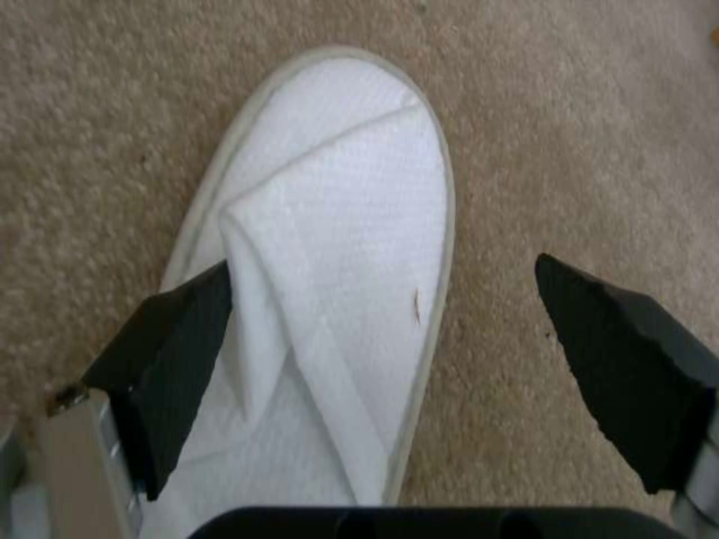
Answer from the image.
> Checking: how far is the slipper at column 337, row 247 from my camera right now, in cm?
14.6
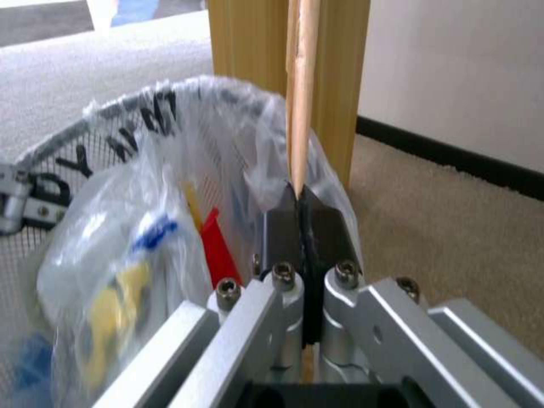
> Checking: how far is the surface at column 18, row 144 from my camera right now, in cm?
80.7
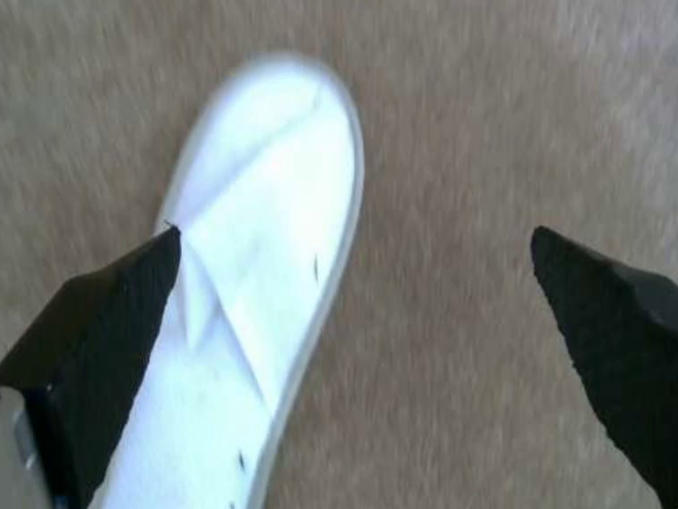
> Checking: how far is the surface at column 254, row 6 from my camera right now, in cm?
30.3
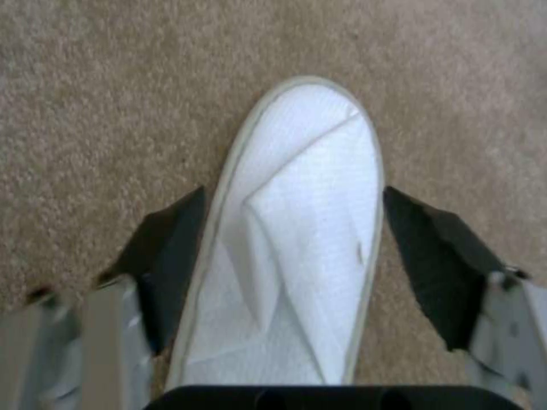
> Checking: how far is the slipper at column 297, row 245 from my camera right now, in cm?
17.3
